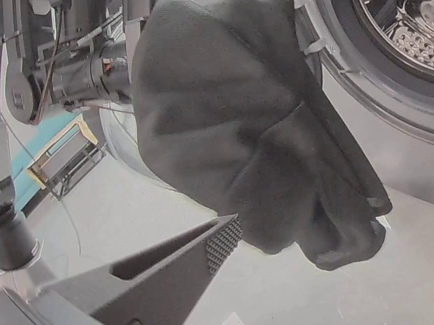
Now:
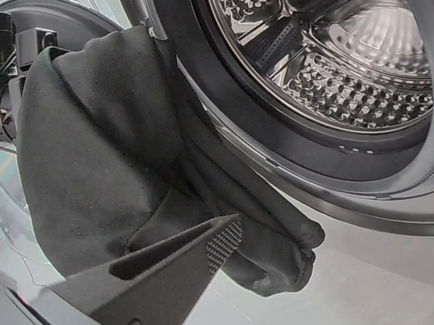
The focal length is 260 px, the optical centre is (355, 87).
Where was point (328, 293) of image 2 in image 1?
[408, 237]
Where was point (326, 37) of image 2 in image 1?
[417, 13]
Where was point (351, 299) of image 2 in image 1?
[429, 243]
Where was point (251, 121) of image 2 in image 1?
[377, 64]
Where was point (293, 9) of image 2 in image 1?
out of view
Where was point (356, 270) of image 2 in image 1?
out of view
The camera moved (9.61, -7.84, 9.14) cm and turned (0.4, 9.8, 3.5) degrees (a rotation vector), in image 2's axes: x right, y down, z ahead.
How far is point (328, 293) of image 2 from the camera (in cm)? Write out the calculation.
In image 1: (408, 237)
Lens distortion: too large to triangulate
Depth ≈ 41.9 cm
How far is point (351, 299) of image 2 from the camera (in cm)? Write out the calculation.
In image 1: (429, 243)
Lens distortion: too large to triangulate
Depth ≈ 40.0 cm
